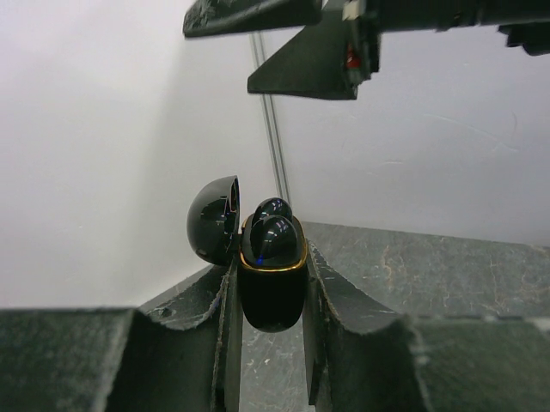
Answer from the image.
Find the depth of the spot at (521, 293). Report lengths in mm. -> approx. 535 mm
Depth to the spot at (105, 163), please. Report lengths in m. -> approx. 0.670 m
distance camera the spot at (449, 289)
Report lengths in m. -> approx. 0.575 m
